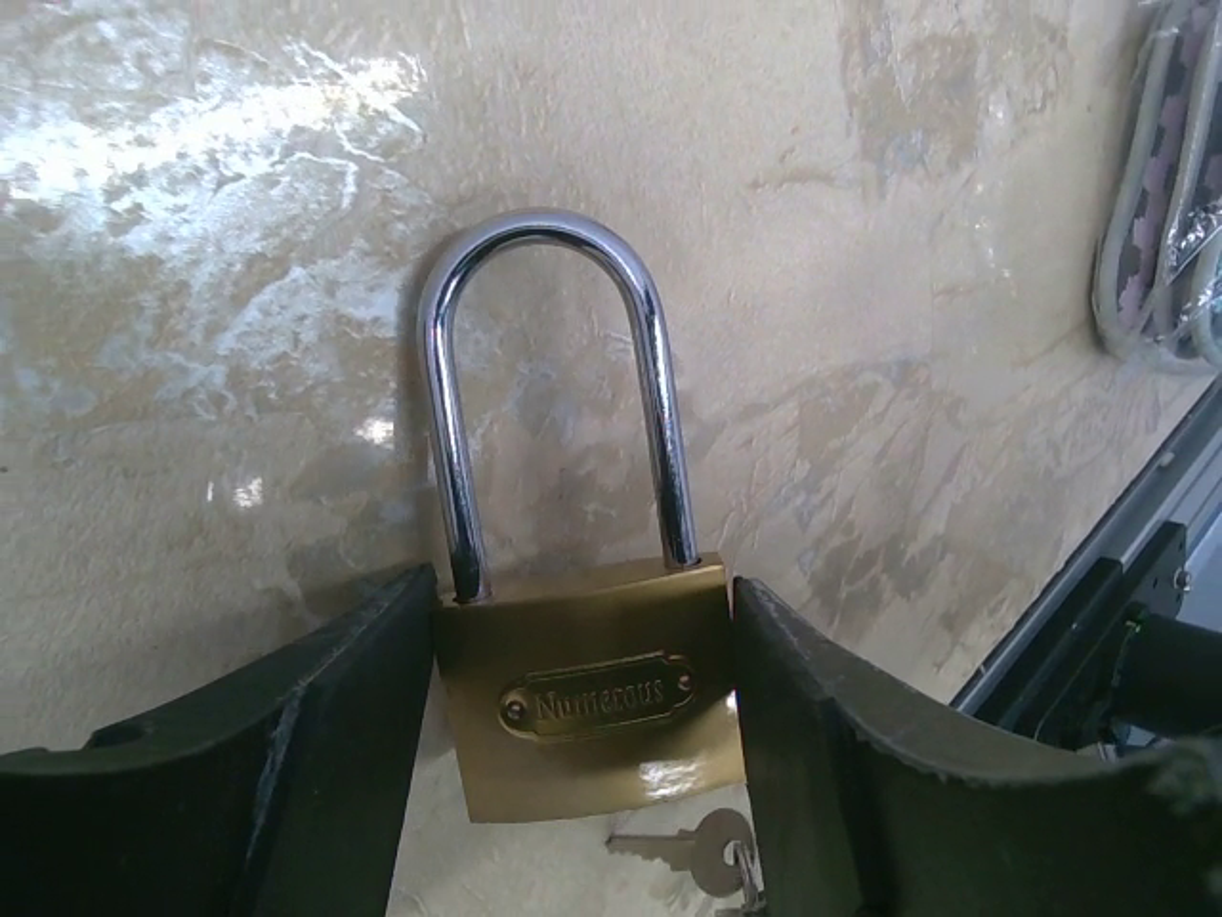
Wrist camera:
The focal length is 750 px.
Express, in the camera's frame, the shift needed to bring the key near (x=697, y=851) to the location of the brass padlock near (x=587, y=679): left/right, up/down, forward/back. 29 mm to the left, then 78 mm up, then 87 mm back.
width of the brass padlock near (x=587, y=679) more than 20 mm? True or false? True.
